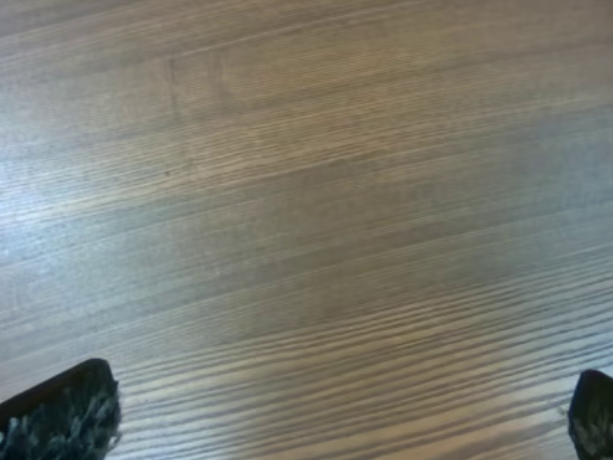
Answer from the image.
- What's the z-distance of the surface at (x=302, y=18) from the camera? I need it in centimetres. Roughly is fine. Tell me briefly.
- Approximately 37 centimeters.
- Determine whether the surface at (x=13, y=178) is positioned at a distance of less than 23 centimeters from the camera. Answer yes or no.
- No.
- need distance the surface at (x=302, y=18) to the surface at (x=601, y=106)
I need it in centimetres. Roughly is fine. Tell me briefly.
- About 26 centimeters apart.
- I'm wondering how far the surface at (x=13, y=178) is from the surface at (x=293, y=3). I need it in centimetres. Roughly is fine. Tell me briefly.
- Just about 25 centimeters.
